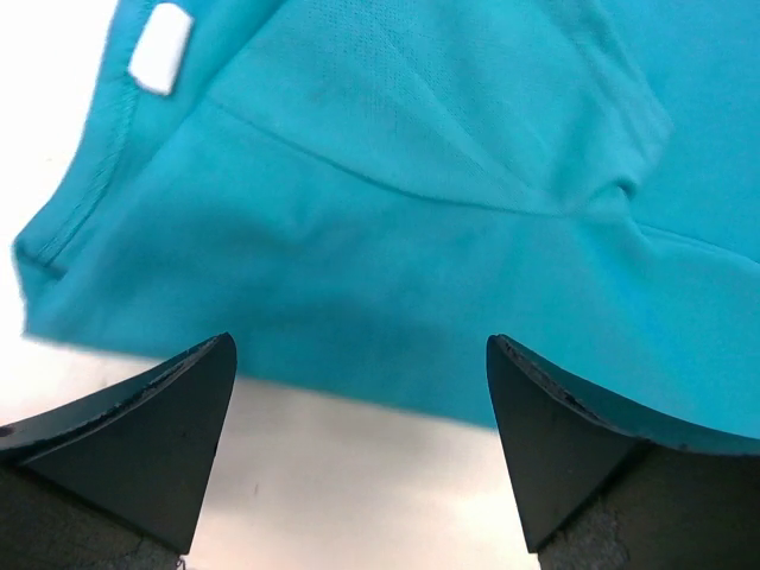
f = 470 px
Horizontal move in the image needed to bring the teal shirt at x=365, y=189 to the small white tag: left.
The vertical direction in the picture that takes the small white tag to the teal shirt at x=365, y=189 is down.
